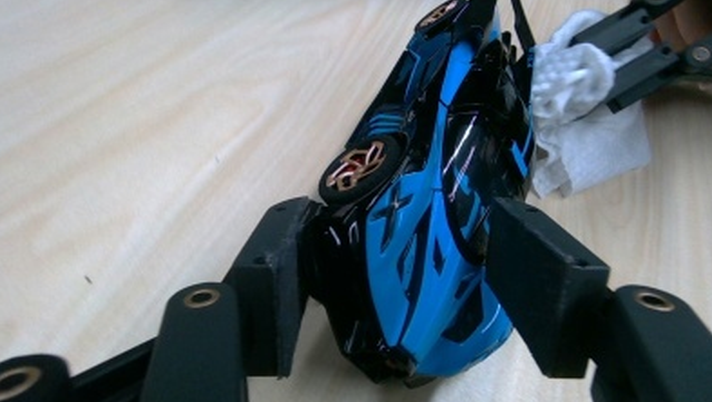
closest between the spot at pixel [673, 171] and the wipe @ [577, 107]: The wipe @ [577, 107].
camera proximity the spot at pixel [497, 386] vs the spot at pixel [269, 29]: The spot at pixel [497, 386].
the spot at pixel [412, 167] to the wipe @ [577, 107] dist: 0.089 m.
which farther the spot at pixel [316, 87] or the spot at pixel [703, 87]: The spot at pixel [703, 87].
the spot at pixel [446, 270] depth (from camera): 0.086 m.
point-to-point distance the spot at pixel [703, 87]–the spot at pixel [673, 171]: 0.102 m.
line length the spot at pixel [446, 270] to the spot at pixel [497, 386]: 0.056 m.
the spot at pixel [412, 167] depth (from camera): 0.089 m.
